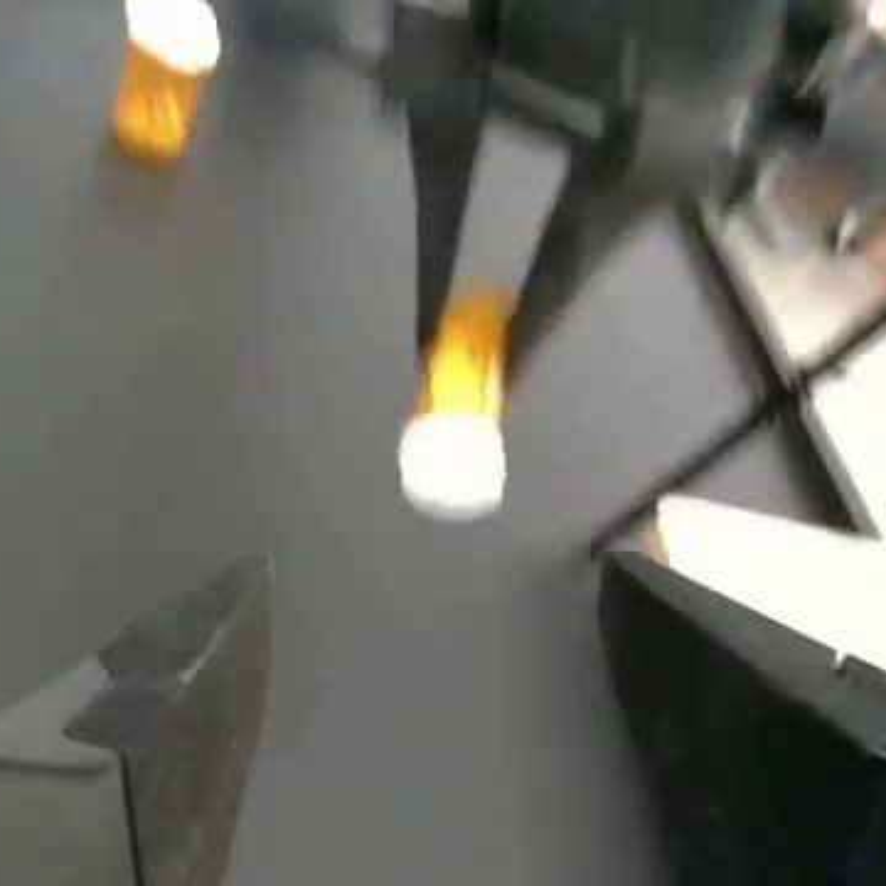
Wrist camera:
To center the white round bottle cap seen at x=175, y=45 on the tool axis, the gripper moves 10 cm left and 10 cm up.
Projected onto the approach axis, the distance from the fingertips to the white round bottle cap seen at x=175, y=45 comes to 34 cm.
